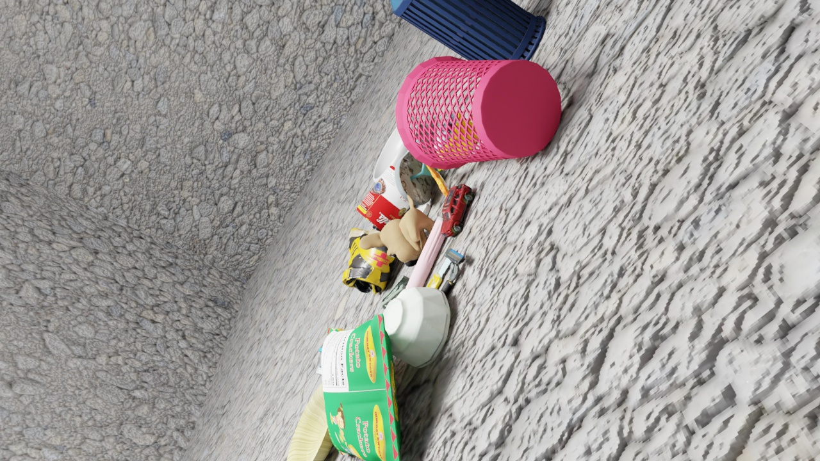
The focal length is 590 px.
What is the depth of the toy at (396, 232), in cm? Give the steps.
Opposite edges: (360, 247), (411, 198)
True span across the line of sight ≈ 12.5 cm
Apparent span = √((411 − 360)² + (247 − 198)²) = 71 px
Distance = focal length × true span / apparent span = 590 × 12.5 / 71 = 103.9 cm
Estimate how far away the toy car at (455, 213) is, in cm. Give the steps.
Opposite edges: (464, 184), (445, 236)
True span across the line of sight ≈ 9.0 cm
Apparent span = √((464 − 445)² + (236 − 184)²) = 55 px
Distance = focal length × true span / apparent span = 590 × 9.0 / 55 = 96.5 cm
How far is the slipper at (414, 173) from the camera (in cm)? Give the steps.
Opposite edges: (401, 147), (431, 204)
True span across the line of sight ≈ 12.7 cm
Apparent span = √((431 − 401)² + (204 − 147)²) = 64 px
Distance = focal length × true span / apparent span = 590 × 12.7 / 64 = 117.1 cm
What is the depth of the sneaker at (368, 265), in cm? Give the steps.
Opposite edges: (374, 230), (364, 292)
True span across the line of sight ≈ 12.8 cm
Apparent span = √((374 − 364)² + (292 − 230)²) = 63 px
Distance = focal length × true span / apparent span = 590 × 12.8 / 63 = 119.9 cm
